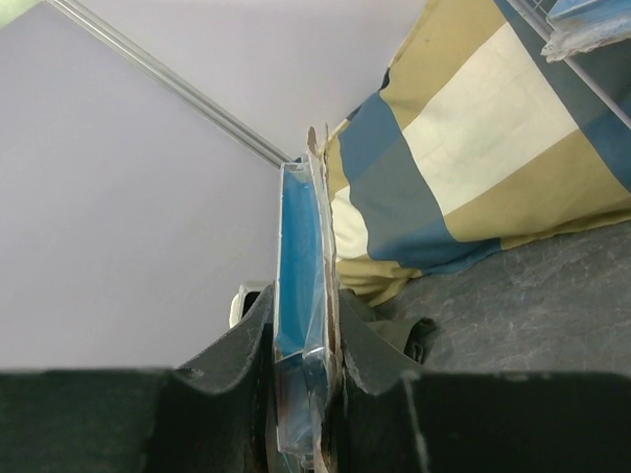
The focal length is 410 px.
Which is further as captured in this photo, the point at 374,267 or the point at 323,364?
the point at 374,267

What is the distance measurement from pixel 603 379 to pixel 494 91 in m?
0.492

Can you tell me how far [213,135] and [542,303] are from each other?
0.765 metres

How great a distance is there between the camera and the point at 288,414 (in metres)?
0.098

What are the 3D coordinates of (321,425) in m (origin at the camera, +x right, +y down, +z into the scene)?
(0.001, 0.044, 0.095)

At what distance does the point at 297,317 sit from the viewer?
10.4 centimetres

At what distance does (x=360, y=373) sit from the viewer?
7.2 cm

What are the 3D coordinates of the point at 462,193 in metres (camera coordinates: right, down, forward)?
(0.191, -0.056, 0.533)

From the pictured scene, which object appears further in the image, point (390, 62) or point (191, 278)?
point (191, 278)

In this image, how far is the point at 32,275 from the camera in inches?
28.34

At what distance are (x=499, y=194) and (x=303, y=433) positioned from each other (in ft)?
1.537

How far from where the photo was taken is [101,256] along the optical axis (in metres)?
0.781

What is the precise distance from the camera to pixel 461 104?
1.627 feet

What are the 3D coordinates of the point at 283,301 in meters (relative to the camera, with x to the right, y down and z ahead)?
(-0.008, 0.017, 0.108)

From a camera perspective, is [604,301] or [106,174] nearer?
[604,301]

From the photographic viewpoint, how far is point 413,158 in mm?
582

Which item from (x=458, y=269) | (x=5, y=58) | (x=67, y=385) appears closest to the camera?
(x=67, y=385)

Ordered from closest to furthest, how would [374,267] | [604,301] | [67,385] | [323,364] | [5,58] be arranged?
[67,385] → [323,364] → [604,301] → [374,267] → [5,58]

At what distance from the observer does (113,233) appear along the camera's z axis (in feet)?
2.630

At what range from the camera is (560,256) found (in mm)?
489

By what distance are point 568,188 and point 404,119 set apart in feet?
0.771

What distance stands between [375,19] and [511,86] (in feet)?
0.956

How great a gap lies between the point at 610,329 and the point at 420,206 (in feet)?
0.898
